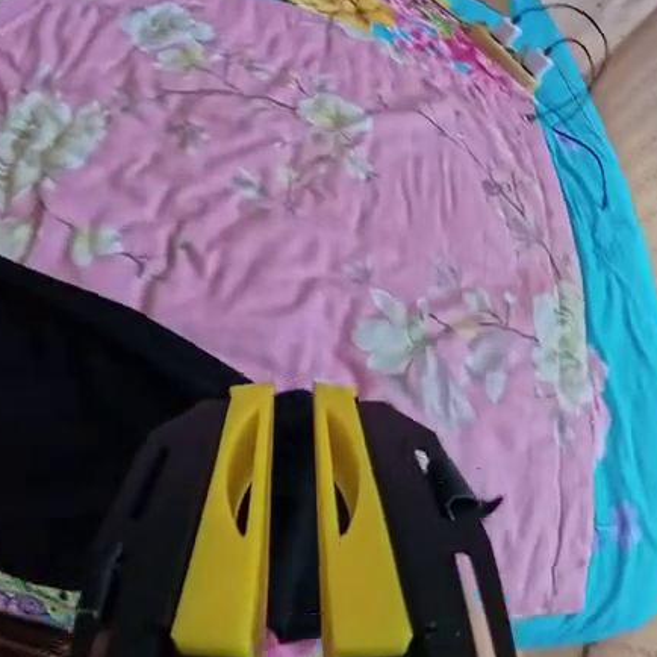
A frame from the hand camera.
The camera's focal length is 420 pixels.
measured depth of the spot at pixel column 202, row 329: 29 centimetres.
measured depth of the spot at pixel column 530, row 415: 37 centimetres.
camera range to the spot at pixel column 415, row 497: 8 centimetres.
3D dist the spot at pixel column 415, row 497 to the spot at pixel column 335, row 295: 27 centimetres.
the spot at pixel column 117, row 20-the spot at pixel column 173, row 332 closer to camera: The spot at pixel column 173, row 332.
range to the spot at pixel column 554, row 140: 57 centimetres.
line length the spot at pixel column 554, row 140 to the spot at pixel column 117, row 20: 60 centimetres.
